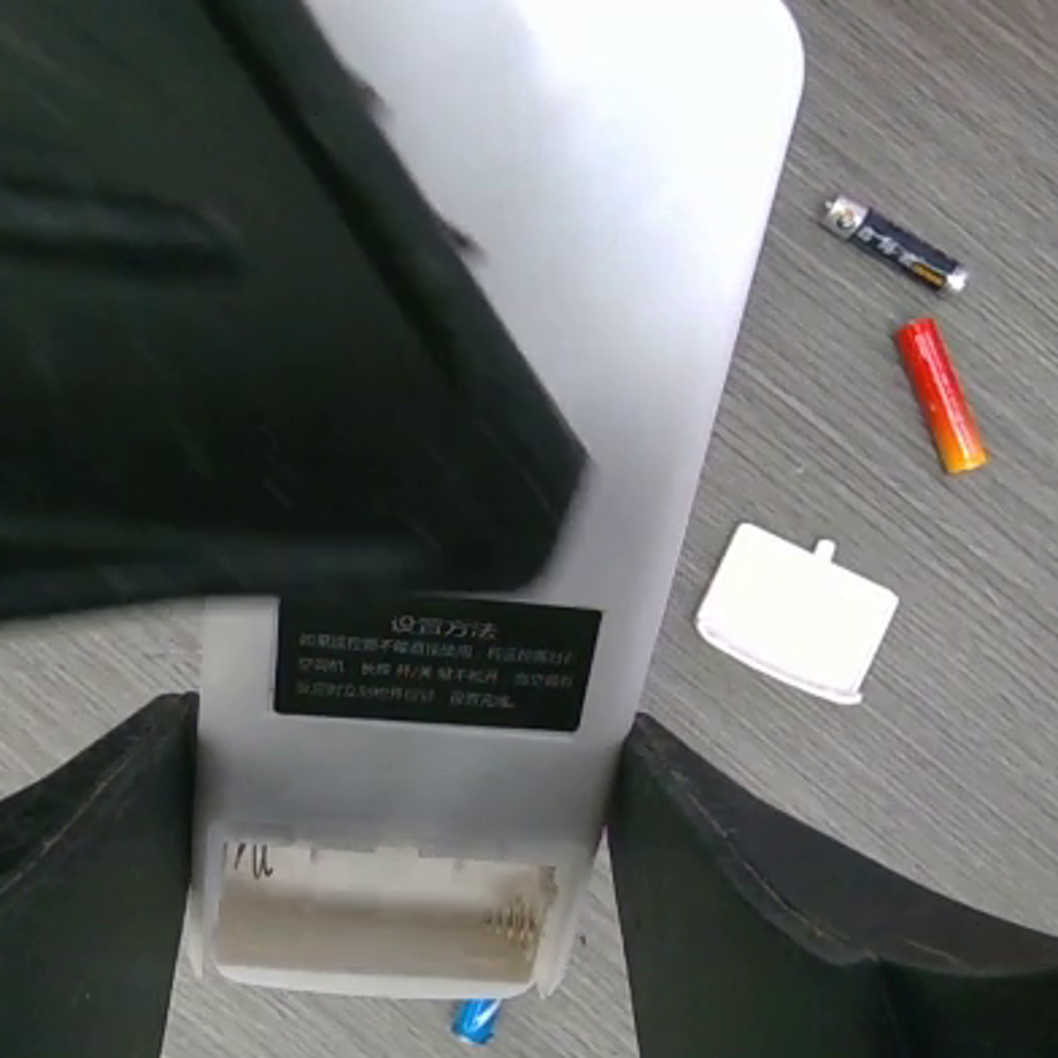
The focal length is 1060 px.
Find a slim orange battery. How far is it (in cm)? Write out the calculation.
Position in the image: (937, 384)
Edge pixels: (912, 322), (969, 470)
Span in the image = √((969 - 912)² + (470 - 322)²) = 159 px
True span ≈ 4.3 cm
Depth = focal length × true span / span in the image = 1060 × 4.3 / 159 = 28.7 cm
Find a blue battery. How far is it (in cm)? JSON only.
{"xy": [468, 1032], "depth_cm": 28.1}
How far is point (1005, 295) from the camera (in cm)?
29.0
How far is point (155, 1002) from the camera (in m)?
0.120
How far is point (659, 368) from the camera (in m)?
0.108
